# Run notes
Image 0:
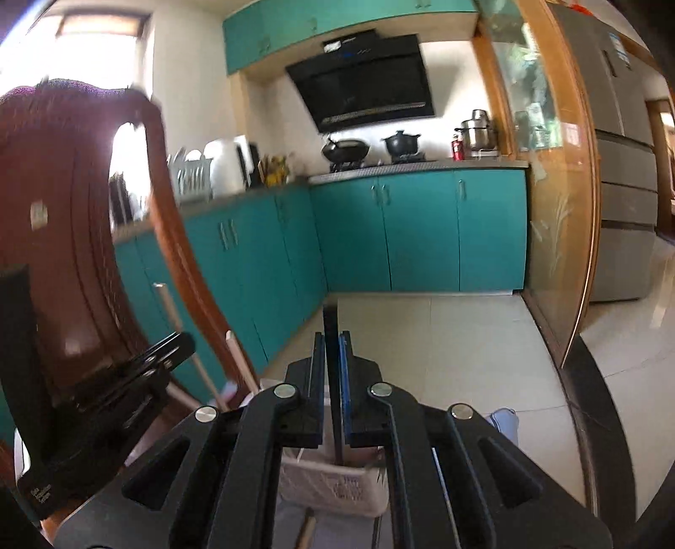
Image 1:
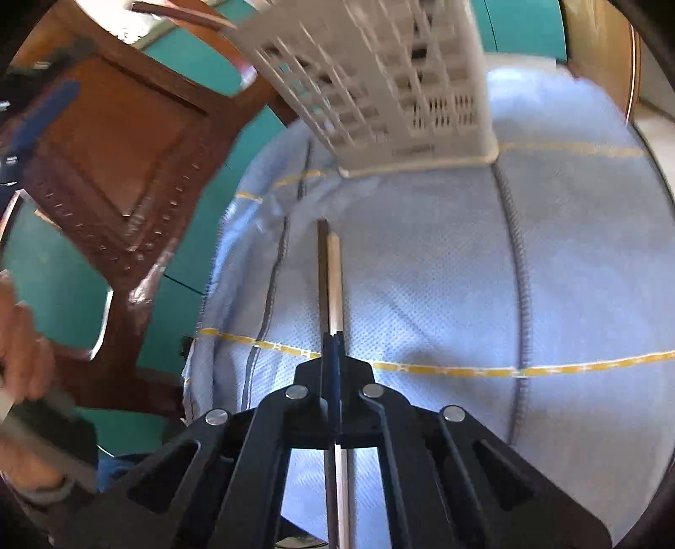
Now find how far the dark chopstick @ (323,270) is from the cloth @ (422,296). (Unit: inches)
Around 2.7in, point to point.
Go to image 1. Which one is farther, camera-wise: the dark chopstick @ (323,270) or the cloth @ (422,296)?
My answer is the dark chopstick.
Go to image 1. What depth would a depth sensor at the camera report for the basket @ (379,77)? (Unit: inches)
The camera is 4.7in from the basket @ (379,77).
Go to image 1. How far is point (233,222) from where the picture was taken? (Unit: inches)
Somewhere near 9.2in.
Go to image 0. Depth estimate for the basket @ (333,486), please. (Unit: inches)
The depth is 7.2in.
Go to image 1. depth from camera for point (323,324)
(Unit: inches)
Roughly 6.3in.
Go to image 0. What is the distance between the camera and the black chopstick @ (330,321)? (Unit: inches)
Close to 4.7in.
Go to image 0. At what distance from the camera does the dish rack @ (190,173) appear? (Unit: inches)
31.0in from the camera.
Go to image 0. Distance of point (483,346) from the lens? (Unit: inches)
Estimated at 39.9in.
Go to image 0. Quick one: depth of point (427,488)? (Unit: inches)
About 1.6in from the camera.
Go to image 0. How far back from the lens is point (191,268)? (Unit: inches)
Close to 12.3in.
